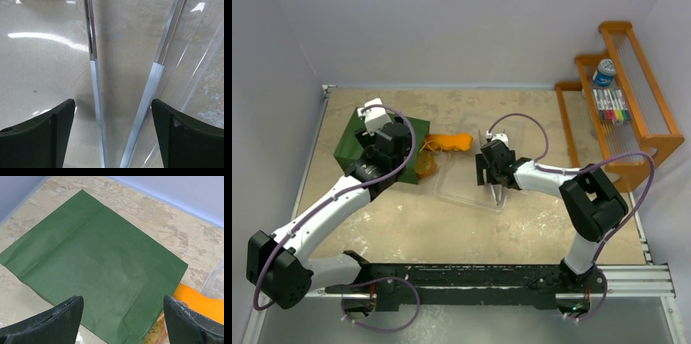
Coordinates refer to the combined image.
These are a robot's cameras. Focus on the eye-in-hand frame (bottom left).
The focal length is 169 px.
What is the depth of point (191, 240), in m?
0.484
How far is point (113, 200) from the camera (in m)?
0.492
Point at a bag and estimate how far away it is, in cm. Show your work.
Pixel: (92, 265)
Edges: (36, 225), (161, 313)
Span in the image = sqrt((161 - 36)^2 + (313 - 225)^2) = 153 px
Physical span ≈ 26.3 cm
Depth = focal length * physical span / span in the image = 169 * 26.3 / 153 = 29.1 cm
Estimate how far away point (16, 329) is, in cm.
7.4
